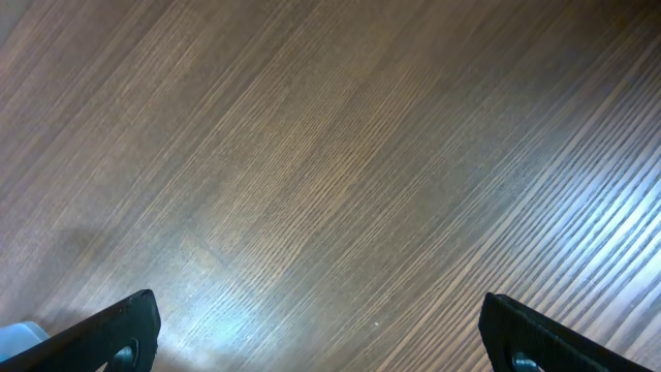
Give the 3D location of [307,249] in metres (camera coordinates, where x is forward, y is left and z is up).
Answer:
(0.308, 0.019, -0.060)

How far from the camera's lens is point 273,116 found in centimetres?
31.5

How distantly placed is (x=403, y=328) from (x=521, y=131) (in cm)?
20.1

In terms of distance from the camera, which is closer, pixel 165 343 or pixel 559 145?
pixel 559 145

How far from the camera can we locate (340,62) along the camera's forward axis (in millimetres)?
309

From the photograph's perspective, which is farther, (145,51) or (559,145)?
(145,51)

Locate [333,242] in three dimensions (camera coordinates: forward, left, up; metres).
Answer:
(0.306, -0.005, -0.052)

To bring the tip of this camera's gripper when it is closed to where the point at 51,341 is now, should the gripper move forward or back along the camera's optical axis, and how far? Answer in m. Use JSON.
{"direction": "back", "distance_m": 0.032}

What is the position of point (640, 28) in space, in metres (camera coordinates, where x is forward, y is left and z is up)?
(0.281, -0.264, 0.132)

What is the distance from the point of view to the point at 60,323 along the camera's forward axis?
33.5cm

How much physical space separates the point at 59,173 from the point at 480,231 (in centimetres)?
41.4

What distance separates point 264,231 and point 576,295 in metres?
0.277

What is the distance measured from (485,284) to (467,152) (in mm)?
117

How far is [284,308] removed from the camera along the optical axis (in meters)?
0.310

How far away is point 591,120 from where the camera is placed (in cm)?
28.3

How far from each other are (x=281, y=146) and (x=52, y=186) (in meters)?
0.243

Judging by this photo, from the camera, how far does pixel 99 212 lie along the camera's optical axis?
13.10 inches

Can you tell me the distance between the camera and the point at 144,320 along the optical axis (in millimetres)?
86

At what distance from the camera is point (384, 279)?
0.985ft

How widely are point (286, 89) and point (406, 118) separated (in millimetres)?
114

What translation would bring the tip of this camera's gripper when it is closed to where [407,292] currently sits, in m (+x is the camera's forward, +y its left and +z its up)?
(0.203, -0.071, -0.061)

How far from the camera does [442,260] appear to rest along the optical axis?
29.5 centimetres

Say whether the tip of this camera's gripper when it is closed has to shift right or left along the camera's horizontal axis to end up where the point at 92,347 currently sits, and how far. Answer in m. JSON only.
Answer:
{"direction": "left", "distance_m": 0.048}

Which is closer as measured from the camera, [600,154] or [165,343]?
[600,154]

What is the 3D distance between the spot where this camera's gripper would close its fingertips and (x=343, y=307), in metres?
0.223
